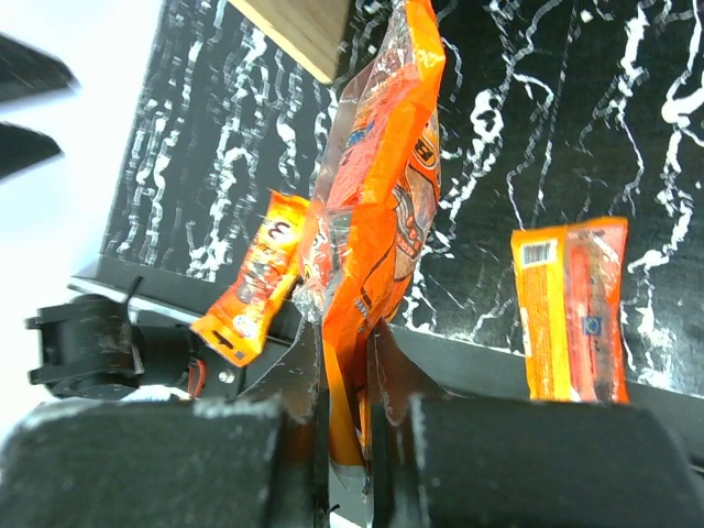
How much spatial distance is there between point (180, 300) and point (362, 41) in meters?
0.35

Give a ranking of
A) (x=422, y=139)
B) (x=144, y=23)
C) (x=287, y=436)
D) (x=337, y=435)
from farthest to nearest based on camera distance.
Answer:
(x=144, y=23) > (x=422, y=139) > (x=337, y=435) > (x=287, y=436)

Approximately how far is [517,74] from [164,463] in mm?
377

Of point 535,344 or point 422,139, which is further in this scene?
point 535,344

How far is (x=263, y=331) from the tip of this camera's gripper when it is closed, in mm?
282

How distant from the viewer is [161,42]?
63.4 cm

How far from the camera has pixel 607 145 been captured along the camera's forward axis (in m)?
0.30

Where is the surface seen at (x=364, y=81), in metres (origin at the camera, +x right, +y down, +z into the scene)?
(0.003, -0.070, 0.160)

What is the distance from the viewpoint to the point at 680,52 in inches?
11.10

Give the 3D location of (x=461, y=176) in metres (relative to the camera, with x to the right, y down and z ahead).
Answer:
(0.085, -0.075, 0.349)

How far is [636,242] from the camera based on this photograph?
278mm

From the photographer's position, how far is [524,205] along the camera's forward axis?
319mm

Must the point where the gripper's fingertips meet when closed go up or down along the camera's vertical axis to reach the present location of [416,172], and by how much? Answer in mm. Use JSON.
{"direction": "up", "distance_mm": 48}

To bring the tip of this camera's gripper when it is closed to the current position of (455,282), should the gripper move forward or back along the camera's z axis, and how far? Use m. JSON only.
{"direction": "forward", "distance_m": 0.188}

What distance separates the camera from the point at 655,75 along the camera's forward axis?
288 millimetres

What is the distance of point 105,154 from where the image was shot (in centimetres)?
65.7

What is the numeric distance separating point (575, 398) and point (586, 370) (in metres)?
0.02

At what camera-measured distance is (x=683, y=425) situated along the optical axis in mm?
253

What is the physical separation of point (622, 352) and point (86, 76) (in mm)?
739

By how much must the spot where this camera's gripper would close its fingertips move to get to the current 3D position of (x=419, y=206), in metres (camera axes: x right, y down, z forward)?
(0.021, -0.039, -0.017)

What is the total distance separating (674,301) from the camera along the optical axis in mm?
262

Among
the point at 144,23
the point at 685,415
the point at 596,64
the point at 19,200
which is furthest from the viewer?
the point at 144,23

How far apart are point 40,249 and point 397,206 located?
68.0cm

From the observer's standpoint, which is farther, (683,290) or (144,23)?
(144,23)

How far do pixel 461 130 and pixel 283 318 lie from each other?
0.785 ft

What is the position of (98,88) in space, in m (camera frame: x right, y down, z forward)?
(-0.385, -0.269, 0.635)

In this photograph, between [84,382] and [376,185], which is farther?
[84,382]
